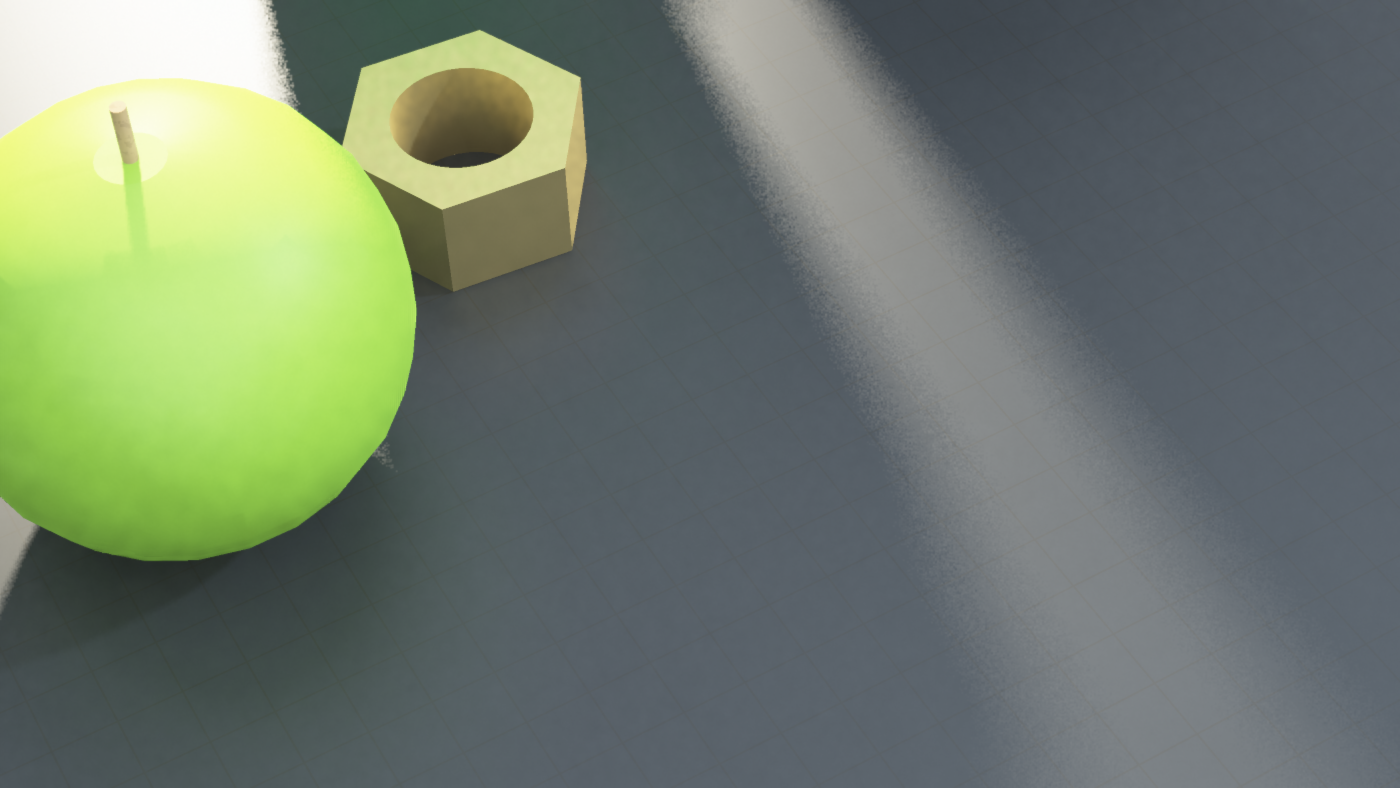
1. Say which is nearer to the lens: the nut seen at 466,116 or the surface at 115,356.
surface at 115,356
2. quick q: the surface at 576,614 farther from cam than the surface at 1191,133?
No.
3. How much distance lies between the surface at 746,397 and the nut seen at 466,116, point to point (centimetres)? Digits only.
7.7
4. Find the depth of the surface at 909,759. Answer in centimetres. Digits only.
40.3
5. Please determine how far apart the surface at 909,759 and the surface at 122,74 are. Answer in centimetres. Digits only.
20.6
